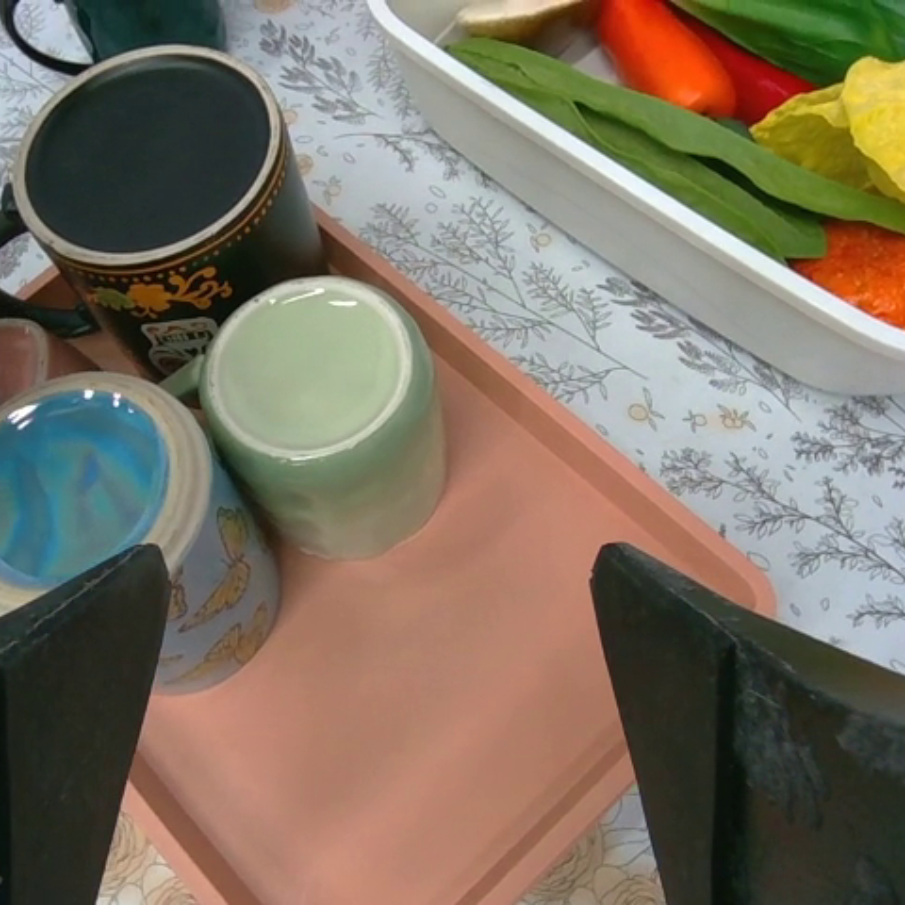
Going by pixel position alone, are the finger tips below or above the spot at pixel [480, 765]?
above
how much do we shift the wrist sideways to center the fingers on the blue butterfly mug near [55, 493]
3.8in left
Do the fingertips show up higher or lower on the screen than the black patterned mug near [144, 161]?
lower
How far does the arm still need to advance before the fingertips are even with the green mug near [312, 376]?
4.7in
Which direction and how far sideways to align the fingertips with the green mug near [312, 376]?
0.9in left
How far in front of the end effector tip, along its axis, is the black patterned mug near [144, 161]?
7.5in
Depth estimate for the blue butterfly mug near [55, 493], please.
9.5in
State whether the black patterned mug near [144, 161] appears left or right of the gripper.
left
